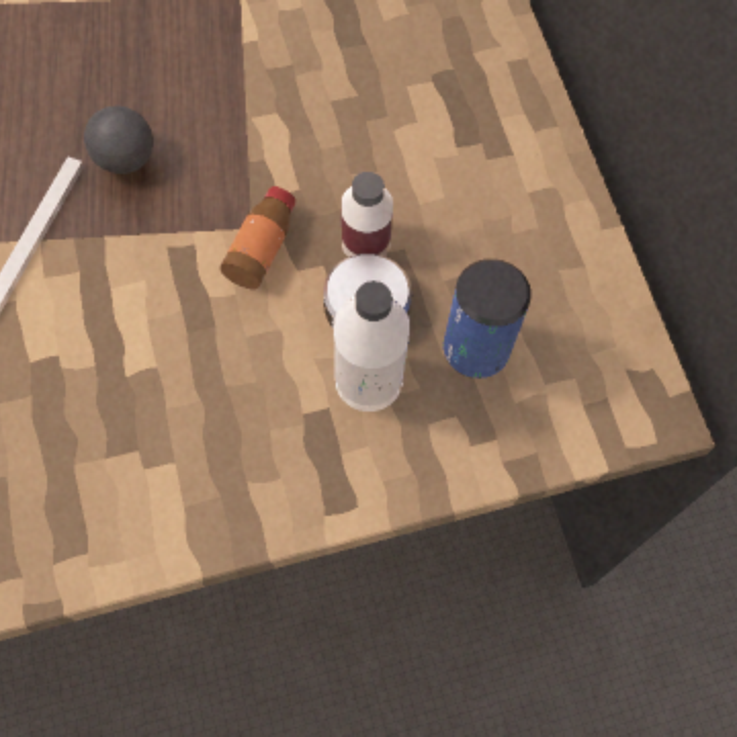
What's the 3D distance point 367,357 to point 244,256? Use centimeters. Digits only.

19.7

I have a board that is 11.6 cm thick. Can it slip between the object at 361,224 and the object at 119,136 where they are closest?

Yes.

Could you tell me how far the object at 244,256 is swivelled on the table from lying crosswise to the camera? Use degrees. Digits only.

68

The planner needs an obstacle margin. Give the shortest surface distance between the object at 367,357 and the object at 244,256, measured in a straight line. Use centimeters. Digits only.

10.7

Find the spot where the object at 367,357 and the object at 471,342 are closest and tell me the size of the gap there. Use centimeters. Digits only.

4.6

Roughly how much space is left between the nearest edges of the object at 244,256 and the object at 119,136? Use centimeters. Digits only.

12.0

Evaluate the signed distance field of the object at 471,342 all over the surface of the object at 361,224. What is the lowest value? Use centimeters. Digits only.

10.2

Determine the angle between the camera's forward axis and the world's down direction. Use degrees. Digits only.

24

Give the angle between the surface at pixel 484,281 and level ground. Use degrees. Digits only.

0

